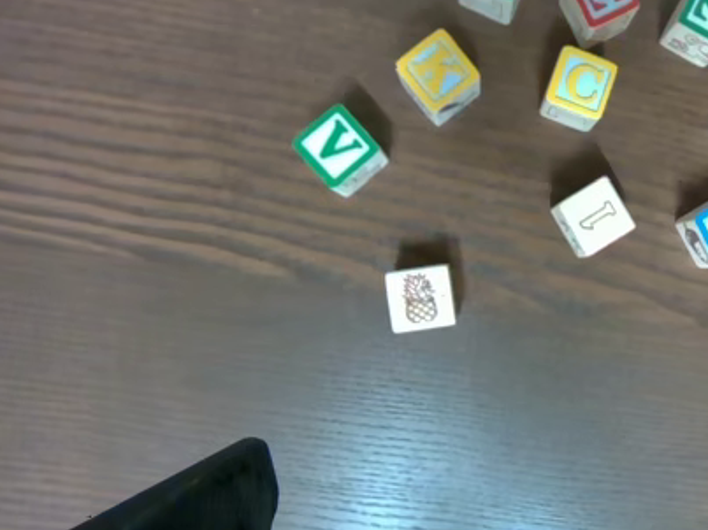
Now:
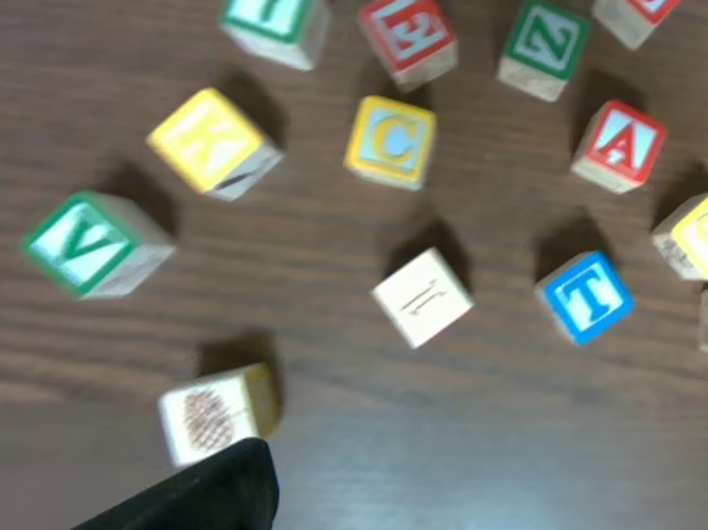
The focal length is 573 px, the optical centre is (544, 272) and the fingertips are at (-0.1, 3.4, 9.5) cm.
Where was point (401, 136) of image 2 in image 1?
[590, 81]
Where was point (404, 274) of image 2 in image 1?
[584, 194]
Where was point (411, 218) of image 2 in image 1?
[578, 154]
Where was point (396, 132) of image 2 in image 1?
[586, 77]
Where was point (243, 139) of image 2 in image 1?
[465, 72]
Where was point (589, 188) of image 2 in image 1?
out of view
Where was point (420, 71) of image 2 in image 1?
[605, 30]
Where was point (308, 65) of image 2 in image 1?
[507, 20]
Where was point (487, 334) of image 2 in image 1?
[633, 258]
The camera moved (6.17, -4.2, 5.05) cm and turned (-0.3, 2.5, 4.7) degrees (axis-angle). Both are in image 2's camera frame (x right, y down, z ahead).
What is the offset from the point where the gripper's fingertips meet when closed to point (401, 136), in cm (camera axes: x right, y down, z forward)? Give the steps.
In image 1: (590, 81)
Lens distortion: small
Without the rotation = (590, 81) rotated by (0.3, -2.5, -4.7) degrees = (549, 76)
Shift in x = 549 - 401 = 148 px
Pixels from centre = 549 - 544 = 5 px
Depth = (focal length · move right - pixels from centre · move ahead) / shift = (573 · 6.17 - 5 · 5.05) / 148 = (3535.41 - 25.25) / 148 = 3510.16 / 148 = 23.7 cm
Right of the camera = (x - centre x) · depth / focal length = (401 - 544) · 23.7 / 573 = -5.9 cm
Down from the camera = (y - centre y) · depth / focal length = (136 - 272) · 23.7 / 573 = -5.6 cm
From the fingertips = (right, down, depth) - fingertips = (-5.9, -5.6, 23.7) - (-0.1, 3.4, 9.5) = (-5.8, -9.0, 14.2) cm
Would closing now pinch that exact spot? no
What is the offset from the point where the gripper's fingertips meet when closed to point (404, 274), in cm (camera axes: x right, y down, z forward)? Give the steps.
In image 1: (584, 194)
Lens distortion: small
Without the rotation = (584, 194) rotated by (0.3, -2.5, -4.7) degrees = (552, 189)
Shift in x = 552 - 404 = 148 px
Pixels from centre = 552 - 544 = 8 px
Depth = (focal length · move right - pixels from centre · move ahead) / shift = (573 · 6.17 - 8 · 5.05) / 148 = (3535.41 - 40.4) / 148 = 3495.01 / 148 = 23.6 cm
Right of the camera = (x - centre x) · depth / focal length = (404 - 544) · 23.6 / 573 = -5.8 cm
Down from the camera = (y - centre y) · depth / focal length = (274 - 272) · 23.6 / 573 = 0.1 cm
From the fingertips = (right, down, depth) - fingertips = (-5.8, 0.1, 23.6) - (-0.1, 3.4, 9.5) = (-5.7, -3.3, 14.1) cm
Would closing now pinch that exact spot? no
